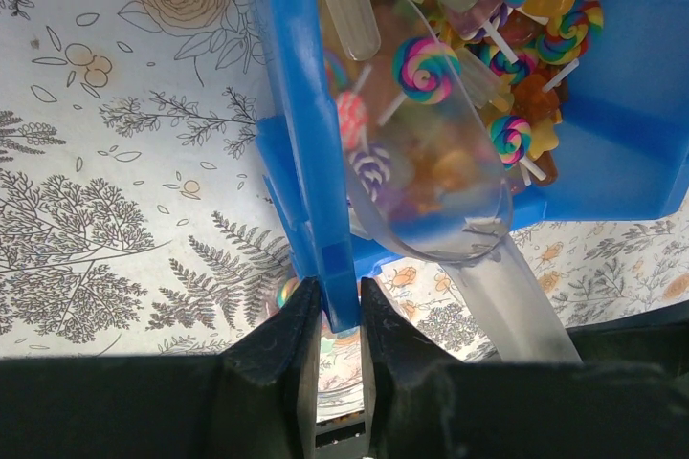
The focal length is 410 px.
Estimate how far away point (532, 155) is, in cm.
20.0
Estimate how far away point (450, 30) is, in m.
0.166
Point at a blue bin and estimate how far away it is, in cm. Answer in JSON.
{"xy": [652, 80], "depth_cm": 15.3}
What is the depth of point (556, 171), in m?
0.208
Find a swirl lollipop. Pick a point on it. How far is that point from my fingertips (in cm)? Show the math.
Where the fingertips would meet: at (342, 285), depth: about 14.9 cm
Swirl lollipop: at (423, 62), depth: about 14.3 cm
Ahead = object depth - fingertip depth = 14.3 - 14.9 = -0.6 cm
Right of the fingertips: about 2.8 cm
Down from the fingertips: about -7.9 cm
Distance = sqrt(ahead^2 + right^2 + down^2) = sqrt((-0.6)^2 + 2.8^2 + (-7.9)^2) = 8.4 cm
